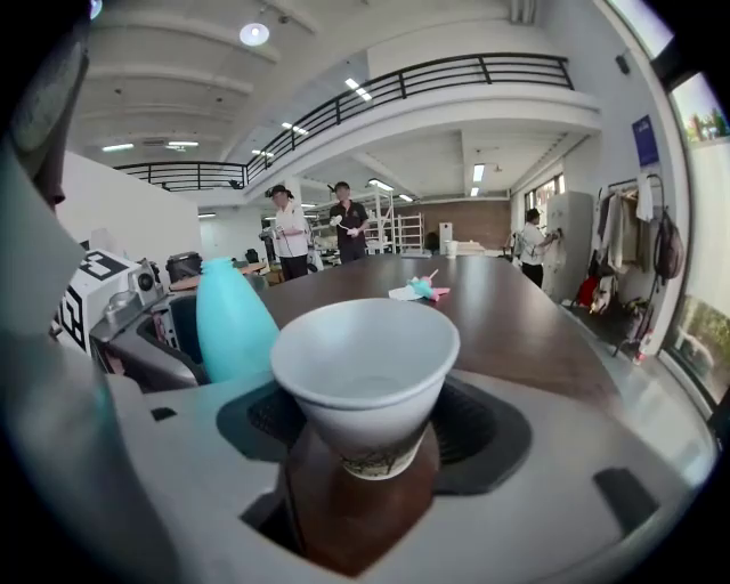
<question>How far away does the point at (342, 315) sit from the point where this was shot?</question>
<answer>0.099 m</answer>
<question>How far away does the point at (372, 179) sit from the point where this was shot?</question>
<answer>3.800 m</answer>
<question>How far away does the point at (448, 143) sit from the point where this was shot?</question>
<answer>2.384 m</answer>
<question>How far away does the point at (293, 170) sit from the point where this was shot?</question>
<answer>3.011 m</answer>
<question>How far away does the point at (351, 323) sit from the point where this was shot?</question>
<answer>0.100 m</answer>
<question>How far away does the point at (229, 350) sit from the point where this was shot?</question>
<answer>0.107 m</answer>
